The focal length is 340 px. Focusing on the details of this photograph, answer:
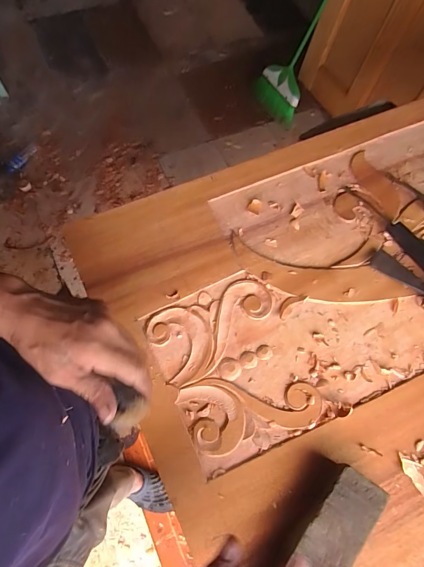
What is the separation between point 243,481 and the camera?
1.214 feet

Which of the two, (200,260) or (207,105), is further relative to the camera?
(207,105)

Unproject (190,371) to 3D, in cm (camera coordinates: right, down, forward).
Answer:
(-2.8, 11.9, 43.3)

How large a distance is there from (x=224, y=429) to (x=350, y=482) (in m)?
0.15

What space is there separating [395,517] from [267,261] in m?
0.36

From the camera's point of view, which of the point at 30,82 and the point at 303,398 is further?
the point at 30,82

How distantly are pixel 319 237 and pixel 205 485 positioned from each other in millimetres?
381

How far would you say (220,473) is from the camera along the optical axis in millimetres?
374

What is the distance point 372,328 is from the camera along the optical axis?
18.28 inches

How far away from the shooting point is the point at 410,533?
34.3cm

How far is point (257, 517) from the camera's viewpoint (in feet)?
1.16

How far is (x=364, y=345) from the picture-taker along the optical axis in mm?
454

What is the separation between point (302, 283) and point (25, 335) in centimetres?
34.8

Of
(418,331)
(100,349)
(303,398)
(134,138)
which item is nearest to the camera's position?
(100,349)

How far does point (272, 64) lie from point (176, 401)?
6.313 ft

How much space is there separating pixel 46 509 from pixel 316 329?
1.215 feet

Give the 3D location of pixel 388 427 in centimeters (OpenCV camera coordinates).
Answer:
(22.1, 18.2, 39.7)

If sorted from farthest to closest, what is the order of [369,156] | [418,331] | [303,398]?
[369,156], [418,331], [303,398]

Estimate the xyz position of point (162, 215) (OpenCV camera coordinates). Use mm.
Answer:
(-73, -91, 539)

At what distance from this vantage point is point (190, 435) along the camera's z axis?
0.40 metres

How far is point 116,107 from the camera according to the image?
198.8 centimetres

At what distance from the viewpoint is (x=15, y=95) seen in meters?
1.89

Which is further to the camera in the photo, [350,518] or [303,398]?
[303,398]
